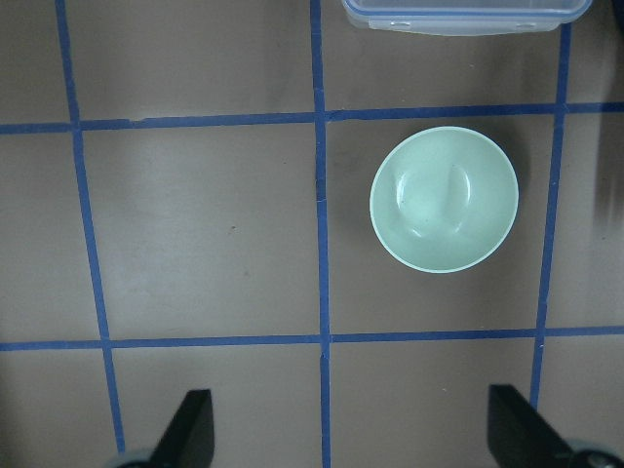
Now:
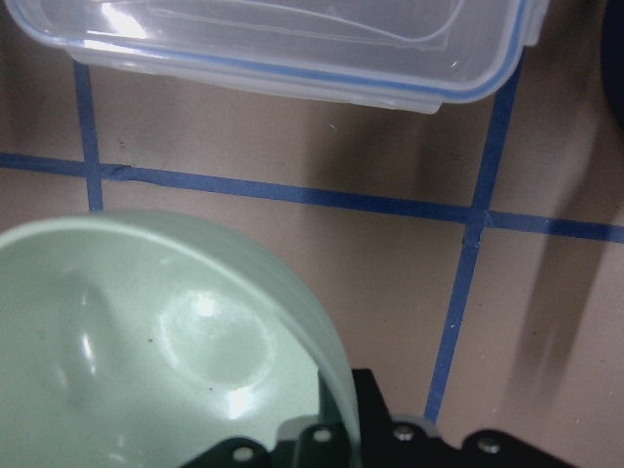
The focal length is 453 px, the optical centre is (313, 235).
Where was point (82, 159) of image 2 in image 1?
[313, 110]
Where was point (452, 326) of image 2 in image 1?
[554, 183]
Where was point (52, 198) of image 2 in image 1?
[291, 140]
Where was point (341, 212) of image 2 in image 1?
[479, 118]
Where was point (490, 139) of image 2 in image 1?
[561, 61]
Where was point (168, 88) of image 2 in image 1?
[371, 57]
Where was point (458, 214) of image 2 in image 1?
[549, 109]
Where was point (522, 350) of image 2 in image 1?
[598, 192]
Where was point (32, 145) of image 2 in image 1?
[280, 106]
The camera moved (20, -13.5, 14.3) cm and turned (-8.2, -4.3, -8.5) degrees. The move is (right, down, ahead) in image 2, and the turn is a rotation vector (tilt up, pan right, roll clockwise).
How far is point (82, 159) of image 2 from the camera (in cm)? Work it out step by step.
Match in image 1: (313, 110)
Lens distortion: small
With the camera's turn undone = (313, 110) rotated by (8.2, 4.3, 8.5) degrees = (372, 40)
Parallax in x = 372 - 82 = 290 px
Pixels from centre = 372 - 313 = 59 px
Depth = (focal length × move right - pixels from centre × move ahead) / parallax = (453 × 20 - 59 × 14.3) / 290 = (9060 - 843.7) / 290 = 8216.3 / 290 = 28.3 cm
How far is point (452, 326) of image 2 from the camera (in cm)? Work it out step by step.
Match in image 1: (554, 183)
Lens distortion: small
With the camera's turn undone = (554, 183) rotated by (8.2, 4.3, 8.5) degrees = (616, 154)
Parallax in y = 154 - 326 = -172 px
Pixels from centre = 154 - 235 = -81 px
Depth = (focal length × move down - pixels from centre × move ahead) / parallax = (453 × (-13.5) - (-81) × 14.3) / (-172) = (-6115.5 - (-1158.3)) / (-172) = -4957.2 / (-172) = 28.8 cm
